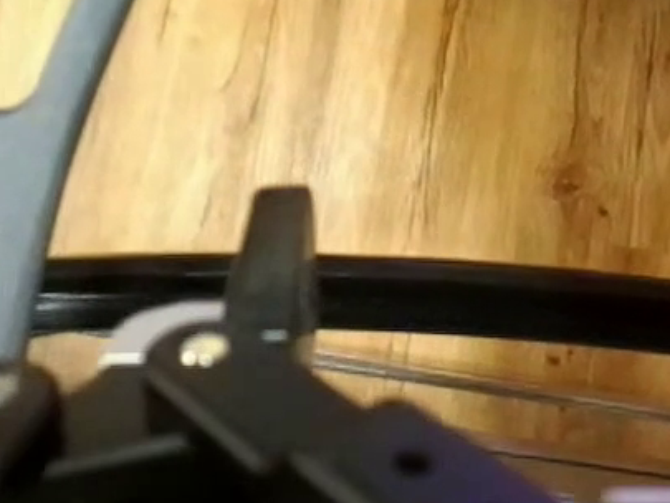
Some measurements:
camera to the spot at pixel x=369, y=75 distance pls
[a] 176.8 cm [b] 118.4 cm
b
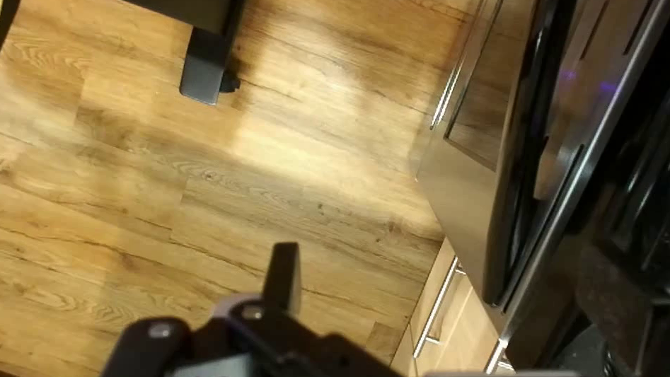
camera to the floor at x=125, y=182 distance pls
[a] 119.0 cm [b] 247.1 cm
a
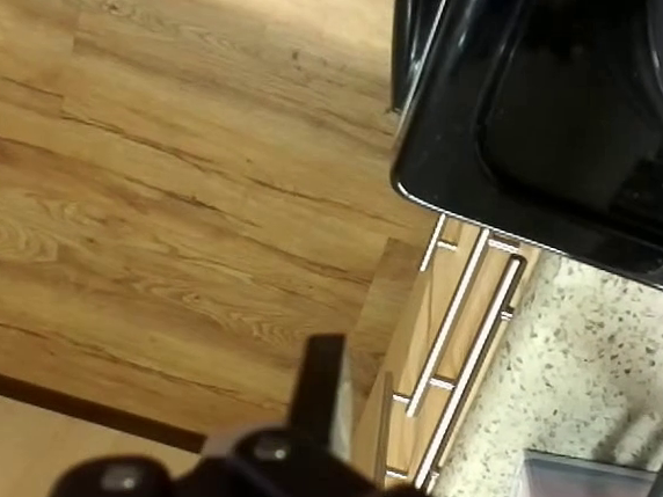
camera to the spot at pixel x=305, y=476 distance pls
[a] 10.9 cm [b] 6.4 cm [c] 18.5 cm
a
